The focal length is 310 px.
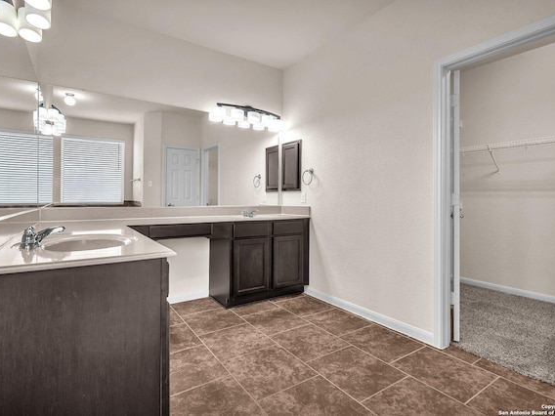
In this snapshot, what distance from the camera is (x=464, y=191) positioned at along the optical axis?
12.7 feet

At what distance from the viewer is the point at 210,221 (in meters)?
2.80

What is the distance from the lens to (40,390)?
1017 millimetres

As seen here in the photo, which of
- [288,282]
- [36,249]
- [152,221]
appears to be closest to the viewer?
[36,249]

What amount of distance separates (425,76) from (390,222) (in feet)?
3.67

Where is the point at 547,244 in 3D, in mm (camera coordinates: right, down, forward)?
(2735, 372, 3210)

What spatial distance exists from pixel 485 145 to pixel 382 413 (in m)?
3.26

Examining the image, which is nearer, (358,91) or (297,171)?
(358,91)

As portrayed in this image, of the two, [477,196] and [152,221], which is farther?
[477,196]

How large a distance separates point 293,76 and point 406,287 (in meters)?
2.58

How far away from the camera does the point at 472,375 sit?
183 cm

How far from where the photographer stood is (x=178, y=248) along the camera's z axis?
303 cm

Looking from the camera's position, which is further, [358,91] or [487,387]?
[358,91]

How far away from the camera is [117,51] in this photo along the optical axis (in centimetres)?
267

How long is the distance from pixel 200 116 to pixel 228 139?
1.22 ft

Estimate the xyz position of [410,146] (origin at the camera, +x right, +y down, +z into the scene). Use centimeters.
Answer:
(102, -46, 239)

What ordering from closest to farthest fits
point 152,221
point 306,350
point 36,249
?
1. point 36,249
2. point 306,350
3. point 152,221

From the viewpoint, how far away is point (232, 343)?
2.21 m

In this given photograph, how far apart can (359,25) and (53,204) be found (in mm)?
2979

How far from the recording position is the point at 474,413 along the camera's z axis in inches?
59.2

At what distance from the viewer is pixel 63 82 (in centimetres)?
243

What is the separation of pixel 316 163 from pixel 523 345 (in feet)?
7.32

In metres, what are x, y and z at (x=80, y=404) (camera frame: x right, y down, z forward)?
(-0.70, 0.70, 1.08)
